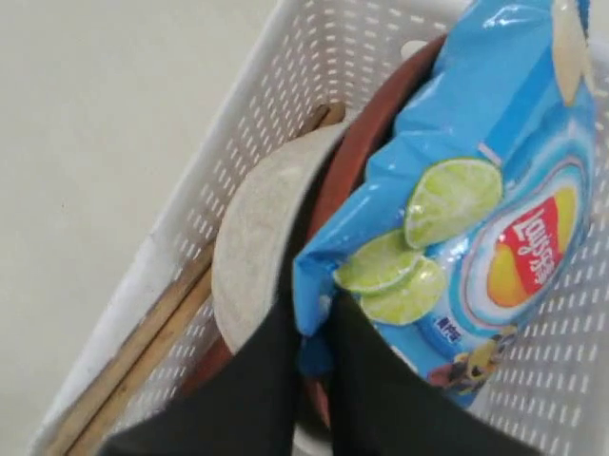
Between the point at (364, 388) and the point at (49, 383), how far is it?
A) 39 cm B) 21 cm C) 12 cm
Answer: B) 21 cm
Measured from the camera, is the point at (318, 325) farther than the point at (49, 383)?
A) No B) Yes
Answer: A) No
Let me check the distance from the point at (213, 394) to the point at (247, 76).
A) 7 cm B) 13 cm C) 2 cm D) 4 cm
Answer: B) 13 cm
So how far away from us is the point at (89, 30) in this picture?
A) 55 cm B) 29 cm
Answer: B) 29 cm
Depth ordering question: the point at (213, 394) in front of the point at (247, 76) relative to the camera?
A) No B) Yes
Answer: B) Yes
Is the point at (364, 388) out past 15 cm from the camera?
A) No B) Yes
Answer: A) No
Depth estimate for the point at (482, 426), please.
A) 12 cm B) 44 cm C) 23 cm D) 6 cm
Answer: D) 6 cm
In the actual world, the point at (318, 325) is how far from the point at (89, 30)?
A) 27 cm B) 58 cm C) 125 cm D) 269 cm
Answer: A) 27 cm
